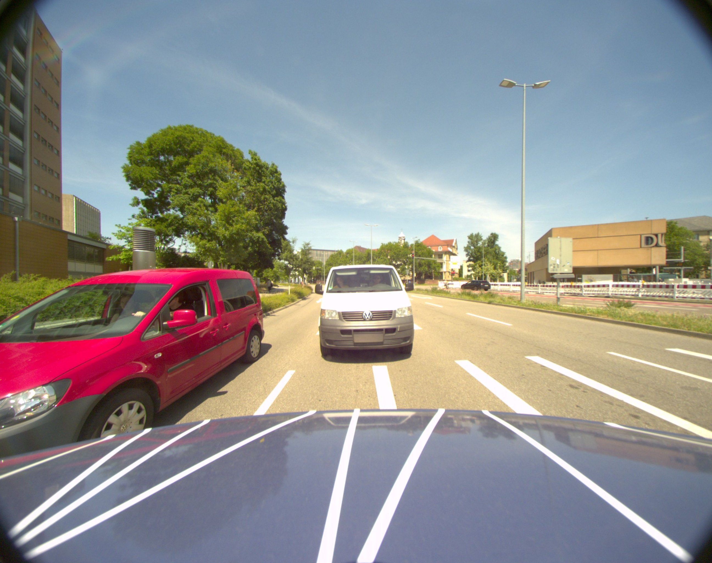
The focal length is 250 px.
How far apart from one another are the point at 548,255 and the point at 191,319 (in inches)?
531

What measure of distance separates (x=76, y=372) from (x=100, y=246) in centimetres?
2942

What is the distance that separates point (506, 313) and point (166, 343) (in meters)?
12.5

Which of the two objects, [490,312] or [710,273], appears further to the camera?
[710,273]

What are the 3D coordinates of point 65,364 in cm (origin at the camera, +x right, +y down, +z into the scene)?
(-246, 68, 211)

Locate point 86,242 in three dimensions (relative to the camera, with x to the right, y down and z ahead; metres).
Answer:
(-22.06, -3.35, 20.33)

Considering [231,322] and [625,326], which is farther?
[625,326]

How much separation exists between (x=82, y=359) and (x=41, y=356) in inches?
18.3

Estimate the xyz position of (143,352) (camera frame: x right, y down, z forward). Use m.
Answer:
(-2.13, 0.68, 2.48)

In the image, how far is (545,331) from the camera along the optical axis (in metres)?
7.55

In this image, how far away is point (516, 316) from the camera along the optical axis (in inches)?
419

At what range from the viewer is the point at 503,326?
8.36 m

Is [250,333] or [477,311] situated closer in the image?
[250,333]

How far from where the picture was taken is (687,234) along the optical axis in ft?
247

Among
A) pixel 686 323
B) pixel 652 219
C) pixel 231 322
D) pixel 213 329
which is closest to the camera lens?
pixel 213 329

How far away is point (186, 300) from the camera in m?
3.25

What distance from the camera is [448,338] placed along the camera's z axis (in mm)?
7038

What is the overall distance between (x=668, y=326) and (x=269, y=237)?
34269 millimetres

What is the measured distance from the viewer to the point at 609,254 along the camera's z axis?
1077 inches

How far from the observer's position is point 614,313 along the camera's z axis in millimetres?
8316

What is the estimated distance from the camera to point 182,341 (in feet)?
8.99

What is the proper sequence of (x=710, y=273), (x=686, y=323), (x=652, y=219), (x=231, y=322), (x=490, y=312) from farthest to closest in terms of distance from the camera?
(x=652, y=219), (x=710, y=273), (x=490, y=312), (x=686, y=323), (x=231, y=322)

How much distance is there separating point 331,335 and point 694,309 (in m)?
18.5
